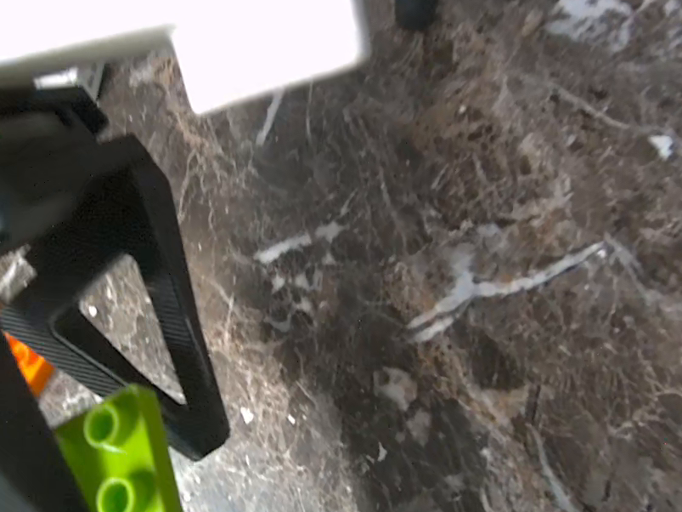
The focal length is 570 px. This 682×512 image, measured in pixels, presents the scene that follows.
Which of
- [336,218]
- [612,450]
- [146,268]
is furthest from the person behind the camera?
[336,218]

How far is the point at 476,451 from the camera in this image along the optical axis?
200 mm

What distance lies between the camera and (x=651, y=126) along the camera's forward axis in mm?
229

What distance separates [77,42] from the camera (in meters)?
0.084

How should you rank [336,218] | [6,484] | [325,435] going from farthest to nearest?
[336,218] → [325,435] → [6,484]

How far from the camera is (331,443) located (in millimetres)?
211

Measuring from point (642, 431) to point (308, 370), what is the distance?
11.0cm

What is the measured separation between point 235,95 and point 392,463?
15.2 centimetres

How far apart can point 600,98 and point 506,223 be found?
5.8 centimetres

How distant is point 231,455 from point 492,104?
16.8 centimetres

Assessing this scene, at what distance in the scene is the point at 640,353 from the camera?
0.659ft

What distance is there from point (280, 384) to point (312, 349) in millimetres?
18

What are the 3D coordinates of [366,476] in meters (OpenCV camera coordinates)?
(0.008, 0.073, 0.204)

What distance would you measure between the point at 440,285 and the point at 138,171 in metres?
0.121

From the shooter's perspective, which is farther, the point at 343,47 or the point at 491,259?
the point at 491,259

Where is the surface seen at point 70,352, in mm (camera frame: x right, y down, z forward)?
(-83, 28, 163)

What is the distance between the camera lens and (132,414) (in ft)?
0.415

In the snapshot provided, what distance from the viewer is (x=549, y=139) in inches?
9.28

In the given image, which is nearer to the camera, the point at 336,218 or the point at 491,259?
the point at 491,259

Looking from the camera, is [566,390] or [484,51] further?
[484,51]

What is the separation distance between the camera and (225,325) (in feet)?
0.782

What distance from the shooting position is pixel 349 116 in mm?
261

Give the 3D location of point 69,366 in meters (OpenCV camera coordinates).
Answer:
(-0.084, 0.032, 0.164)
